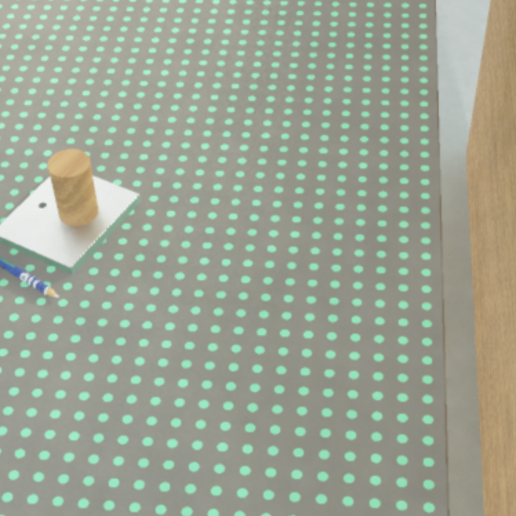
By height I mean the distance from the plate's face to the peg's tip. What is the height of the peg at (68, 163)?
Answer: 6 cm
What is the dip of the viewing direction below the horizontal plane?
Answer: 46 degrees
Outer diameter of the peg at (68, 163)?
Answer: 4 cm
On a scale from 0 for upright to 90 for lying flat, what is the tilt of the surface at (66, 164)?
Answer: 90 degrees
